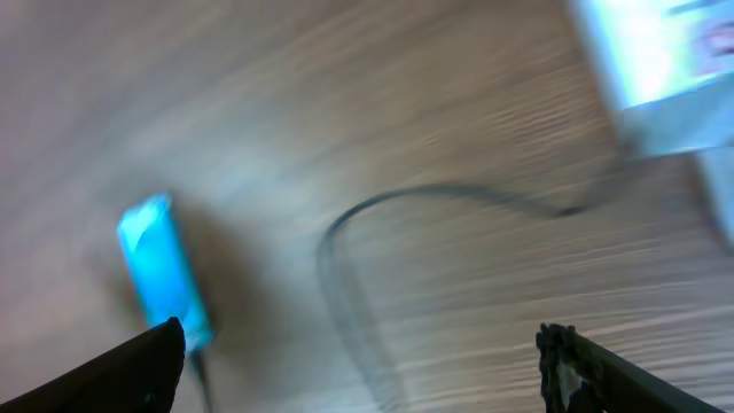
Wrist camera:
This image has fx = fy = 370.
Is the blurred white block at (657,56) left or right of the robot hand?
Right
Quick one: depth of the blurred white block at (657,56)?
Around 19.7 cm
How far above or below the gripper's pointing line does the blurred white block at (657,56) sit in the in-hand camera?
Up by 6.2 cm
